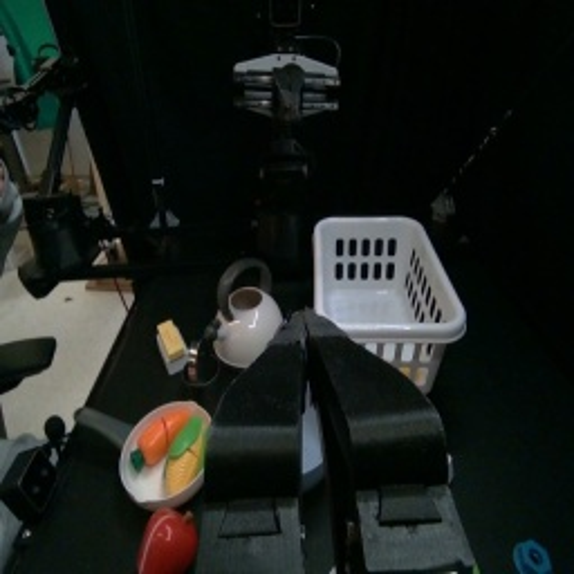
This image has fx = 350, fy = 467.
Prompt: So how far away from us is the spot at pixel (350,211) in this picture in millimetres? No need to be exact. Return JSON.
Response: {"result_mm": 833}

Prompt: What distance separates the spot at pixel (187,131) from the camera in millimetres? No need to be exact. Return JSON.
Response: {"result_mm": 745}

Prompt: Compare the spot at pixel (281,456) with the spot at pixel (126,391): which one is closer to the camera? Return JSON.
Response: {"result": "spot at pixel (281,456)"}

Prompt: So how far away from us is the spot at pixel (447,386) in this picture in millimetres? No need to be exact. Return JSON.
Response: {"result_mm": 528}

